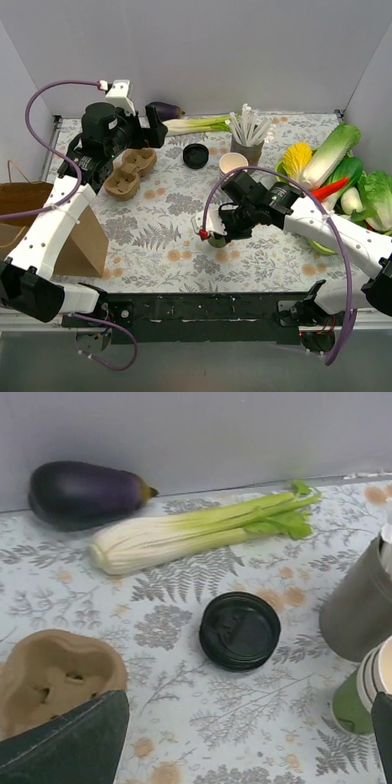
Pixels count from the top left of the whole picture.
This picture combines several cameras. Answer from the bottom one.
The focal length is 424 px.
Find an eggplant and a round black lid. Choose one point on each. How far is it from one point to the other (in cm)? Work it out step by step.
Eggplant: at (85, 492), depth ≈ 47.9 cm
Round black lid: at (240, 630), depth ≈ 49.6 cm
Difference in the image plane ≈ 23.6 cm
Depth difference = 49.6 - 47.9 = 1.7 cm
Distance = sqrt(difference in the image plane^2 + depth difference^2) = sqrt(23.6^2 + 1.7^2) = 23.7 cm
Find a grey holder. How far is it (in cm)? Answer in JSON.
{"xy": [364, 610], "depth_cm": 46.9}
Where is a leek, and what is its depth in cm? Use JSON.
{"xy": [198, 530], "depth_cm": 53.6}
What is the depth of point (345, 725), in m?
0.494
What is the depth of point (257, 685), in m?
0.508
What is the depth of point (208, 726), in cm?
47.4
